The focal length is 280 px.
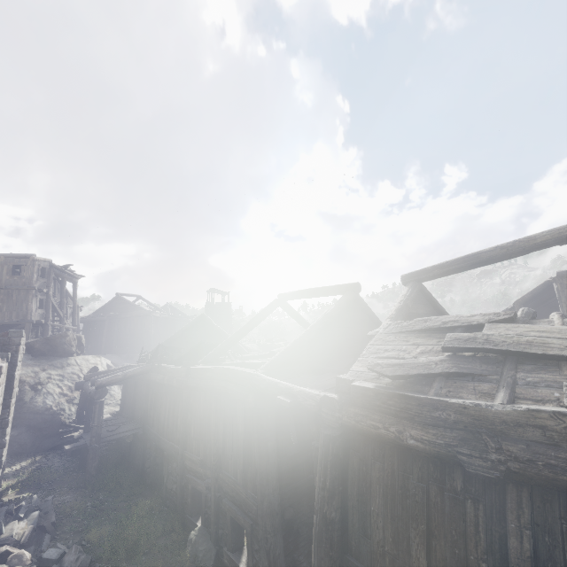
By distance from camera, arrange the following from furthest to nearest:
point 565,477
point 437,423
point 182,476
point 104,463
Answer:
point 104,463
point 182,476
point 437,423
point 565,477

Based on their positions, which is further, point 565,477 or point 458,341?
point 458,341

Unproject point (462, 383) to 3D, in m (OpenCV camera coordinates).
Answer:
(2.78, 1.54, 4.39)

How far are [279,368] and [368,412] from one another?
366cm

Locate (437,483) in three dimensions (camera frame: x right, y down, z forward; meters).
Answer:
(2.21, 2.87, 4.08)

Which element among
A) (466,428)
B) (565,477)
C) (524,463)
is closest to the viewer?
(565,477)

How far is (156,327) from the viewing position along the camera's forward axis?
133 feet

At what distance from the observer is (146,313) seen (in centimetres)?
3944

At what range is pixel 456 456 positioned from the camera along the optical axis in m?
3.85

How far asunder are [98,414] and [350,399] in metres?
12.6

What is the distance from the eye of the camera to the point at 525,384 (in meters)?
3.89

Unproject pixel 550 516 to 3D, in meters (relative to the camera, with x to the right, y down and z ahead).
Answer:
(3.00, 2.62, 3.19)

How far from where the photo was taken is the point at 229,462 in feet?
26.7

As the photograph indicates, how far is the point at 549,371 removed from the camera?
389 cm

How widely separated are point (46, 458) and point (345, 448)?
18.2 metres

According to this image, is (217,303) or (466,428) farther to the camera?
(217,303)

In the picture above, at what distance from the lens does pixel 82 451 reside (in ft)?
45.9

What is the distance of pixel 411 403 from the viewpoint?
4469 millimetres

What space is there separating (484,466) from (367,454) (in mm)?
1855

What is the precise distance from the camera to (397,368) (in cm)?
512

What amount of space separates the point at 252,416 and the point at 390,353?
399 centimetres

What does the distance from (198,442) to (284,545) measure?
4.11 meters

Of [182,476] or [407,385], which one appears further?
[182,476]
